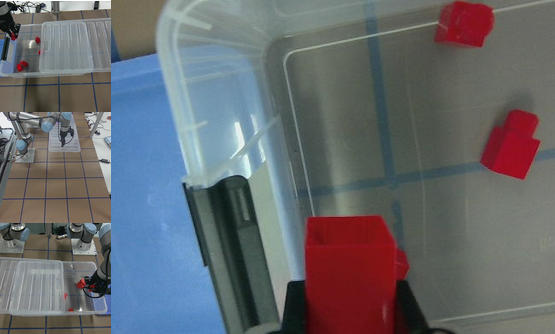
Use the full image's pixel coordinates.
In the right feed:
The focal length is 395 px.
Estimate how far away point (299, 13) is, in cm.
30.7
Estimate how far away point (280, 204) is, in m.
0.358
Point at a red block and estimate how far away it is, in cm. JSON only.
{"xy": [349, 276], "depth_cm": 13.7}
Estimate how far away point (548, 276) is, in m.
0.404
